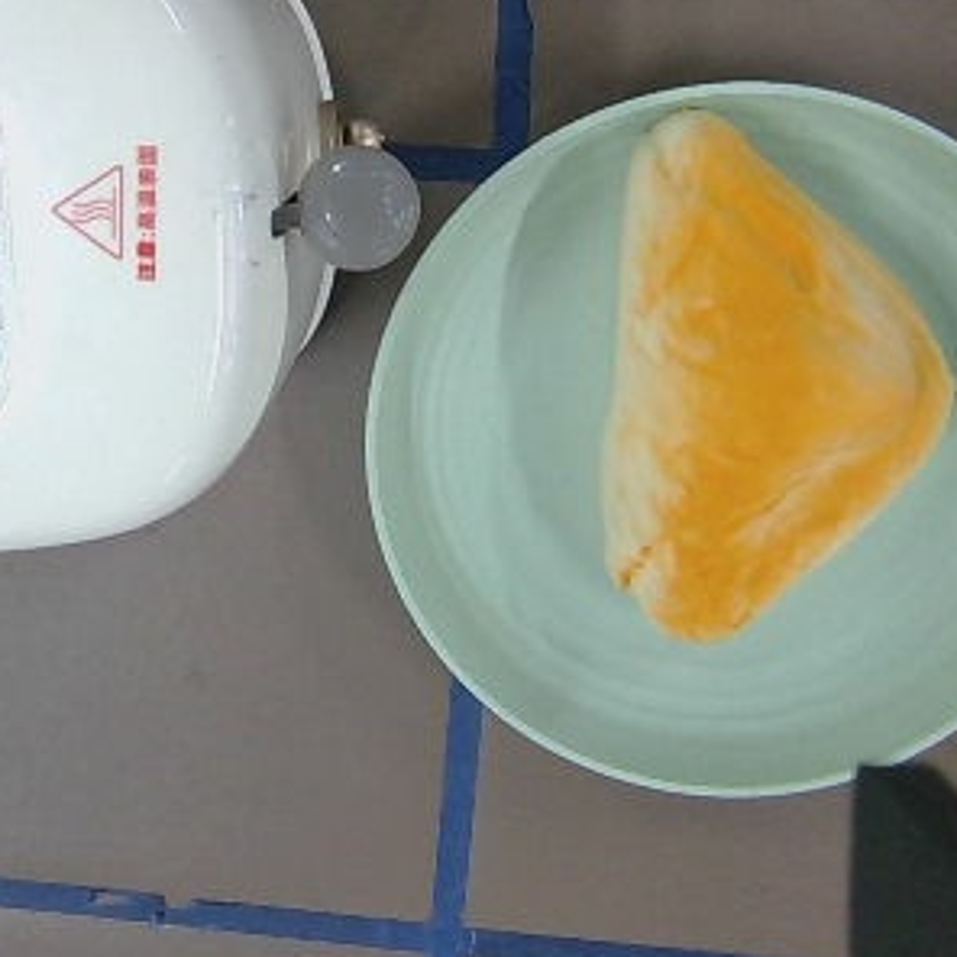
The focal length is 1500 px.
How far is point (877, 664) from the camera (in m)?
0.42
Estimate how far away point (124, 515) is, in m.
0.29
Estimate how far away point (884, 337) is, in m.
0.38
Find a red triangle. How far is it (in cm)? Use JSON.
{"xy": [92, 211], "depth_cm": 27.7}
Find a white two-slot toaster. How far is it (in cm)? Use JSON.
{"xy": [21, 344], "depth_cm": 28.4}
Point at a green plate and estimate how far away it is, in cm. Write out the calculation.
Location: (903, 635)
Edges: (743, 85), (743, 793)
Size in pixels = 793 - 85 = 708 px
Physical size: about 19.7 cm
Distance from the camera = focal length * physical size / size in pixels = 1500 * 19.7 / 708 = 41.7 cm
